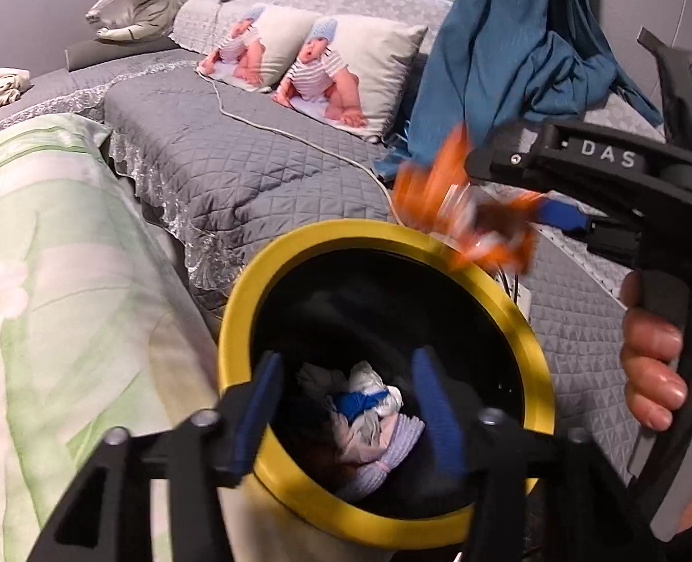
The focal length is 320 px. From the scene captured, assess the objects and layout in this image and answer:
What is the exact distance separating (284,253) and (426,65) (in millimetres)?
733

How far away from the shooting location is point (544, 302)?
0.495 metres

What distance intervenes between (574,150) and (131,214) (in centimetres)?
39.9

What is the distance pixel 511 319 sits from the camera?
27.5cm

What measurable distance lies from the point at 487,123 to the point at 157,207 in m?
0.822

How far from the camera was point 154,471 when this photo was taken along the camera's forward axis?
0.062 m

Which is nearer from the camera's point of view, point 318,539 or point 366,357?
point 318,539

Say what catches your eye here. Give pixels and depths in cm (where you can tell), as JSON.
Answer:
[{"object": "yellow-rimmed bin", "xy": [526, 334], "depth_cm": 26.3}, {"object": "green-patterned bedding", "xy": [15, 289]}]

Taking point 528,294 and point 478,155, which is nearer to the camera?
point 478,155

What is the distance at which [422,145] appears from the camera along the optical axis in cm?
64.3

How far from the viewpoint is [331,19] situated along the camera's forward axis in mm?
724

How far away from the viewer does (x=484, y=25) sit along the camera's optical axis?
59.2 centimetres

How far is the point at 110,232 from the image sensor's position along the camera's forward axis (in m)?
0.213

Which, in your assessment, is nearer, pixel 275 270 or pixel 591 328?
pixel 275 270

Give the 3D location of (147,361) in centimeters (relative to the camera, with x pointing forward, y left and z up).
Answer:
(14.3, 10.8, -4.4)

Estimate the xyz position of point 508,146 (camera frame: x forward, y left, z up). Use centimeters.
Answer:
(68.9, -42.4, 35.0)

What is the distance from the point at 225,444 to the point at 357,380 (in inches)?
13.53

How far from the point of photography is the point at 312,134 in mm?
688
